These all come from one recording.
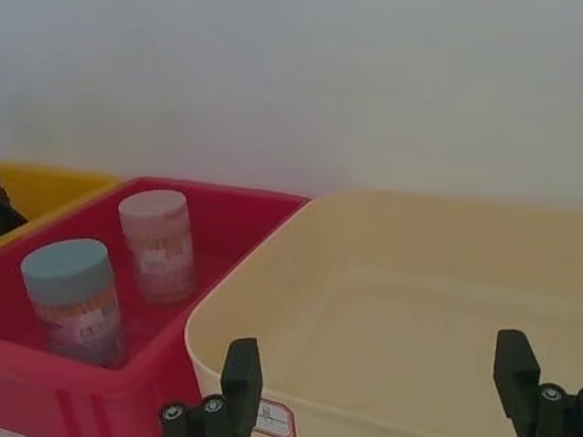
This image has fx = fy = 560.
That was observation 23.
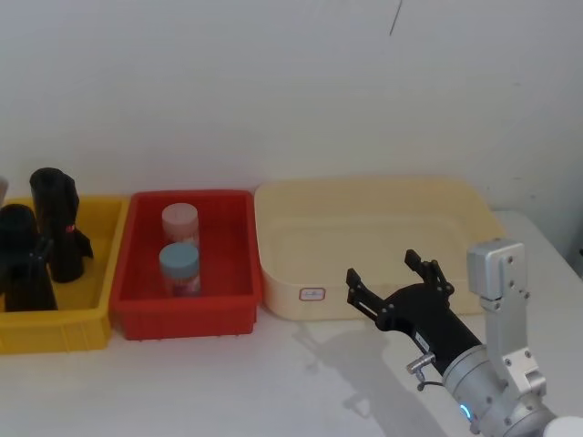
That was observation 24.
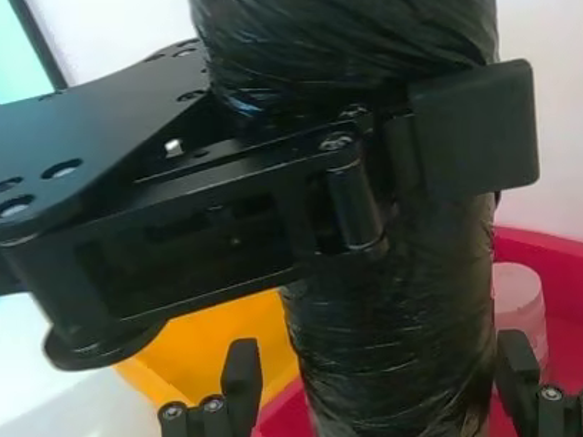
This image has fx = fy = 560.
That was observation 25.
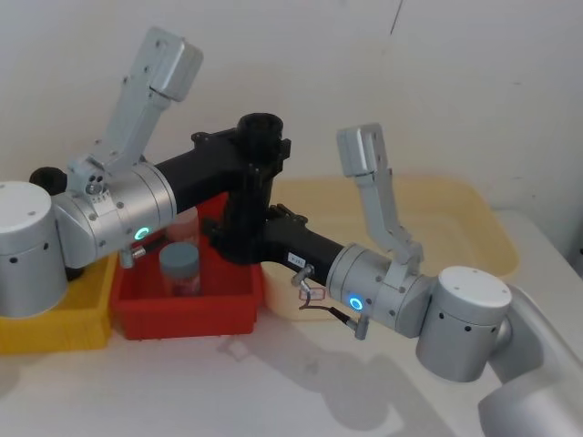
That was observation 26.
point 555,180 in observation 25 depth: 38.0 cm
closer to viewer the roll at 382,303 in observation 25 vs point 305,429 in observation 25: the roll at 382,303 in observation 25
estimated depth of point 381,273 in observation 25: 12.8 cm
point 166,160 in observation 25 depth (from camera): 10.9 cm
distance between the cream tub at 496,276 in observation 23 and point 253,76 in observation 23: 25.6 cm
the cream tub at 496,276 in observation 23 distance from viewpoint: 43.6 cm
